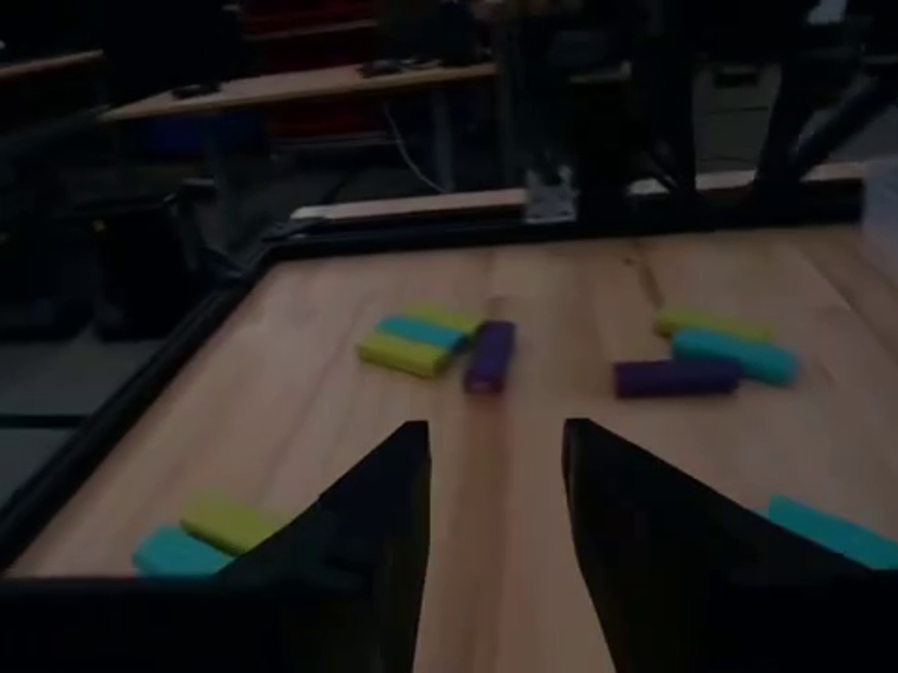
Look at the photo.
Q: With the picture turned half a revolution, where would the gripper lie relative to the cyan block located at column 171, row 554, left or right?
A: left
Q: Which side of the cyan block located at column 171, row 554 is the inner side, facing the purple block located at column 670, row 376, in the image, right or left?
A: right
